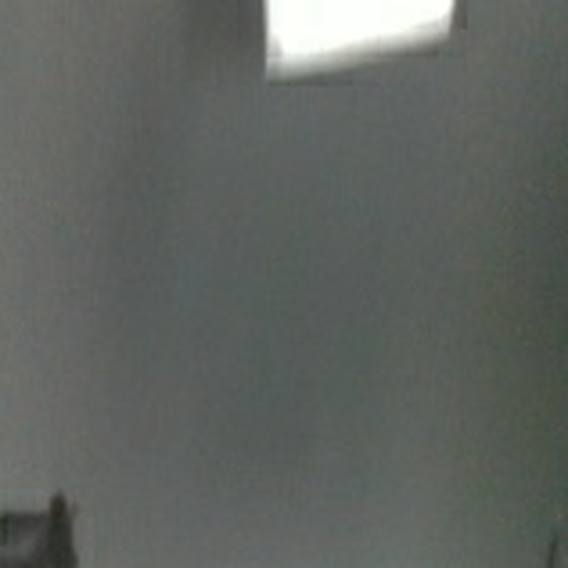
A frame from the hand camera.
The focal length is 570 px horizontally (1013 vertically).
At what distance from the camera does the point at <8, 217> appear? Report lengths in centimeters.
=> 12.7 centimeters
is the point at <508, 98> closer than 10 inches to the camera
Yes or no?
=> Yes
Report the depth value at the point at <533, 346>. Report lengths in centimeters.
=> 14.7 centimeters
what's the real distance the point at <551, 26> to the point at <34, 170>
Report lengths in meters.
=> 0.125 meters
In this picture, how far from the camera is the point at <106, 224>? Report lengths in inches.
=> 5.1 inches
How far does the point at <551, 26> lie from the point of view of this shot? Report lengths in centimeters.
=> 14.1 centimeters
